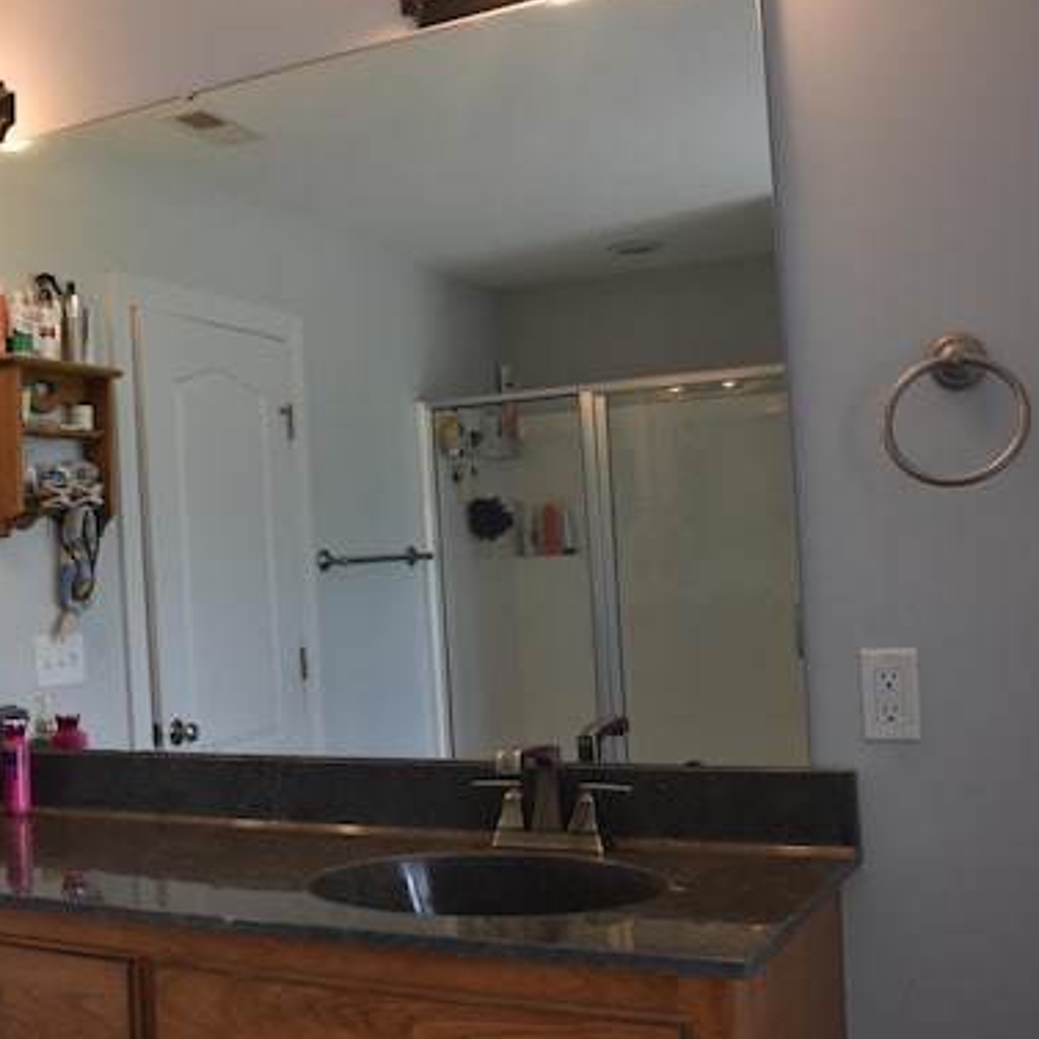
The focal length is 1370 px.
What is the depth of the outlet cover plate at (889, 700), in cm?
179.1
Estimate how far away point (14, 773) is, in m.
2.447
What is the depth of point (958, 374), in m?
1.739
